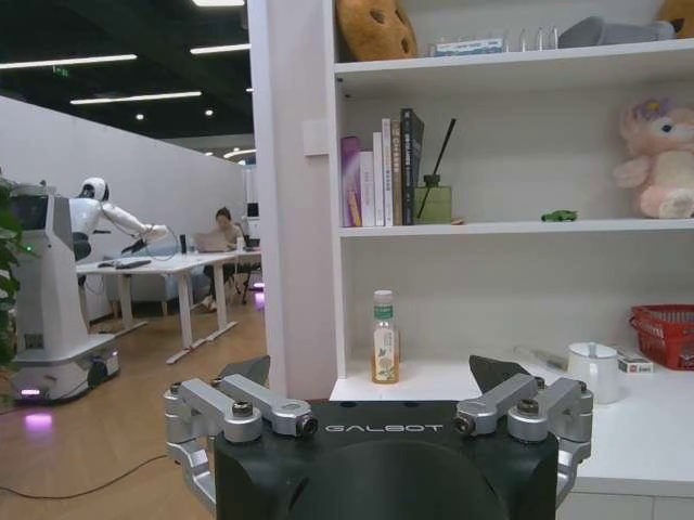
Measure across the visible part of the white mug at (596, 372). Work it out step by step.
Real span: about 8.5 cm
Edges: (571, 374), (618, 372)
Span in the image = sqrt((618 - 571)^2 + (374 - 372)^2) = 47 px
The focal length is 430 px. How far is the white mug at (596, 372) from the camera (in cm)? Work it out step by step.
Depth = focal length * real span / span in the image = 430 * 8.5 / 47 = 77.8 cm
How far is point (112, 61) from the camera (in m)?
5.635
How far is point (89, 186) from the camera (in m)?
2.978
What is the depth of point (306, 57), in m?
1.116
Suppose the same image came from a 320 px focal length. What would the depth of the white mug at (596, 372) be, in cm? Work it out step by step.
Depth = focal length * real span / span in the image = 320 * 8.5 / 47 = 57.9 cm
